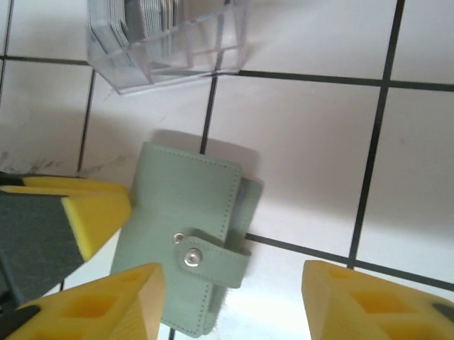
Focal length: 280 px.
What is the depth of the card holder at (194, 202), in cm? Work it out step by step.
True size: about 10.9 cm
Edges: (164, 323), (207, 157)
Size in pixels = sqrt((207 - 164)^2 + (323 - 157)^2) = 171 px
Distance = focal length * true size / size in pixels = 280 * 10.9 / 171 = 17.8 cm
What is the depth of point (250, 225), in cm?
17.3
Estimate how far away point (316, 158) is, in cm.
16.2
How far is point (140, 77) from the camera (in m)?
0.185
